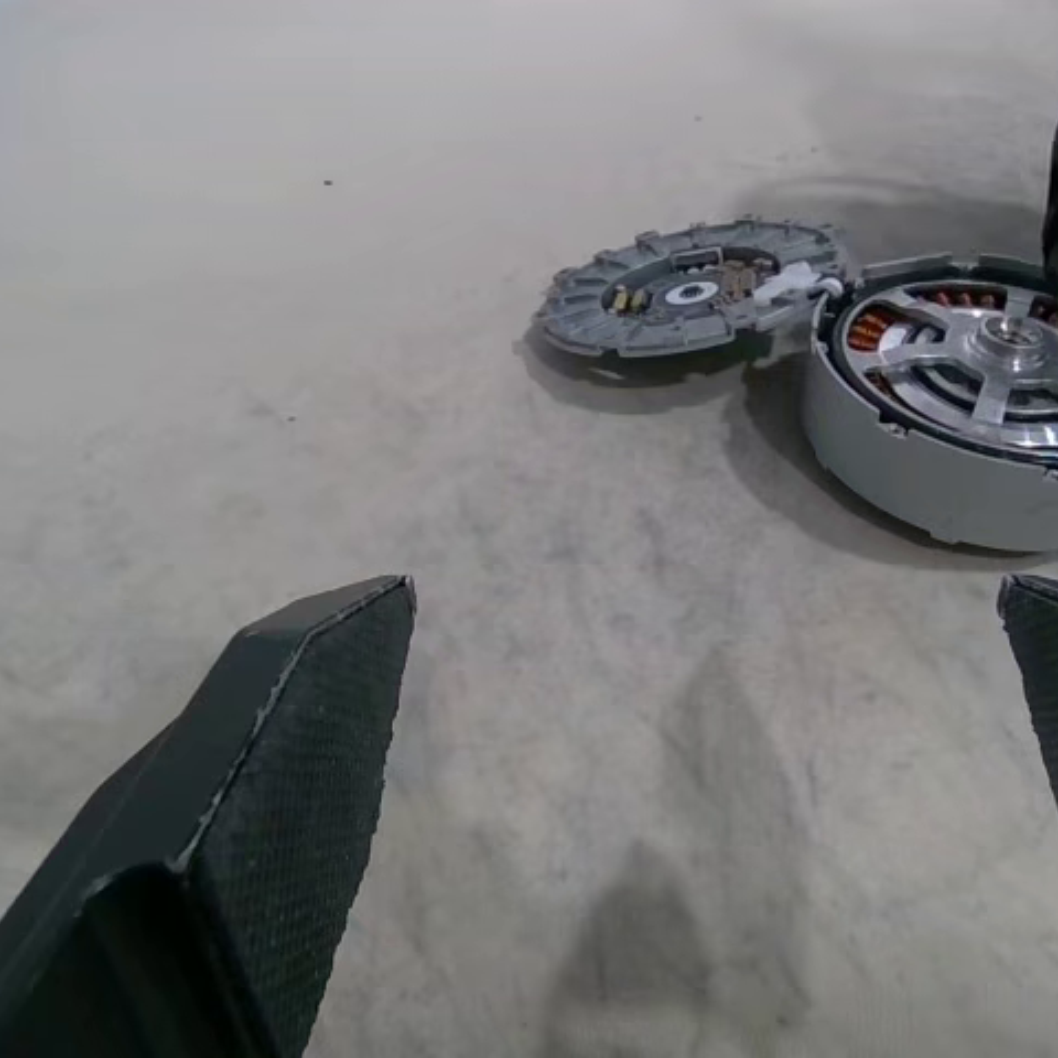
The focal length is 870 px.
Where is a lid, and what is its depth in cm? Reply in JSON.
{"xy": [664, 296], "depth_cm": 26.8}
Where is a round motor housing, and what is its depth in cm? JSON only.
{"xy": [1012, 419], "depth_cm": 20.6}
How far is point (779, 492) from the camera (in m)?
0.225
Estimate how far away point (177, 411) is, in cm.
25.0
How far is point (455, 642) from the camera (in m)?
0.191
